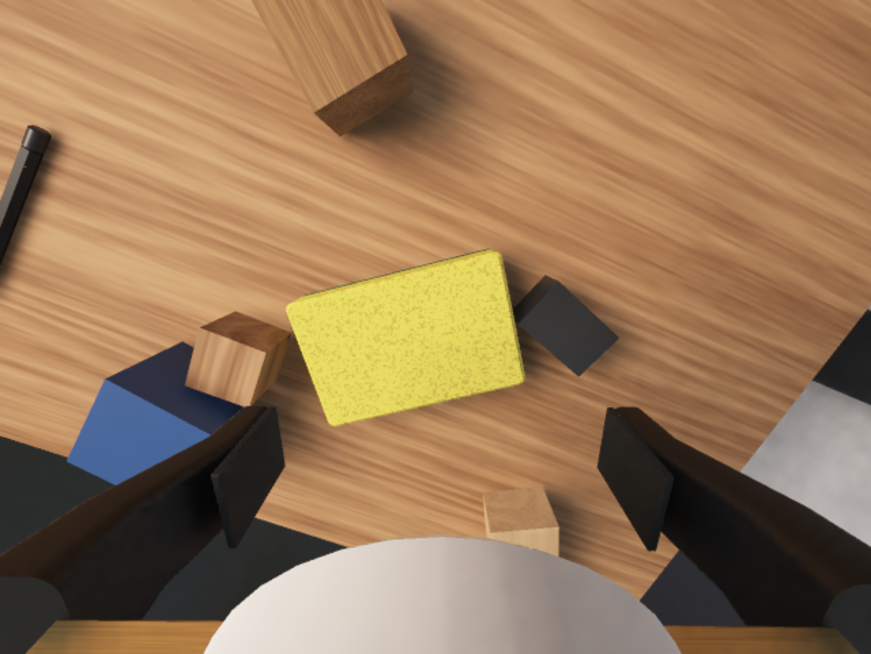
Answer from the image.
Which way and how far, horizontally and vertically, to line the fingers up with the sponge located at [410, 338]? [centimeters] left 1.6 centimeters, up 0.4 centimeters
Please give the horizontal and the vertical move that line up the jaws with the pencil. [centimeters] left 21.5 centimeters, up 8.2 centimeters
For the block located at [340, 56], give the up-or-down offset from the gripper's boresight in the wrist image. [centimeters] up 12.5 centimeters
